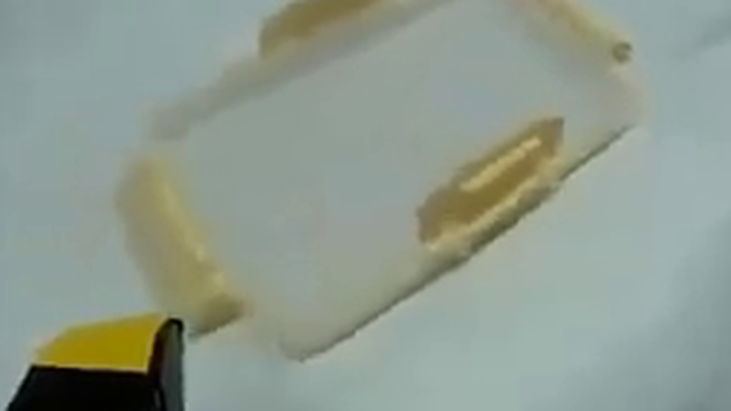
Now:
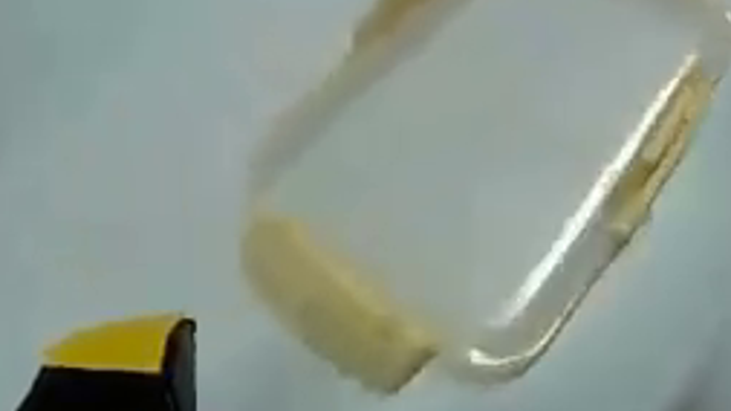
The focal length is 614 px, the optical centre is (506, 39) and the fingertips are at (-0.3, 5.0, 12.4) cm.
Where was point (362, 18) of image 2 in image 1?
[268, 21]
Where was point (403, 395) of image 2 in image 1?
[206, 339]
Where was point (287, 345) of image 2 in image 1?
[126, 264]
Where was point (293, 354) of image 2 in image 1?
[129, 279]
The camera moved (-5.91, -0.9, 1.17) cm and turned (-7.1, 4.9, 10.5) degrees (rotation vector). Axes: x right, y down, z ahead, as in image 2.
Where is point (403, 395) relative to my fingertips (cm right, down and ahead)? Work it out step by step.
In image 1: (206, 339)
Lens distortion: too large to triangulate
Estimated depth ≈ 14.4 cm
Right of the camera ≈ -2.8 cm
Down from the camera ≈ 9.6 cm
From the fingertips = (right, down, depth) - fingertips = (-2.8, 9.6, 14.4) - (-0.3, 5.0, 12.4) = (-2.5, 4.6, 2.0) cm
Between the fingers? no
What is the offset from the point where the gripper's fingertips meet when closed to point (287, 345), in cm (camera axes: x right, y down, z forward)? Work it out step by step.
In image 1: (126, 264)
Lens distortion: too large to triangulate
Estimated depth ≈ 15.0 cm
Right of the camera ≈ -6.2 cm
Down from the camera ≈ 8.6 cm
From the fingertips = (right, down, depth) - fingertips = (-6.2, 8.6, 15.0) - (-0.3, 5.0, 12.4) = (-5.9, 3.6, 2.6) cm
Between the fingers? no
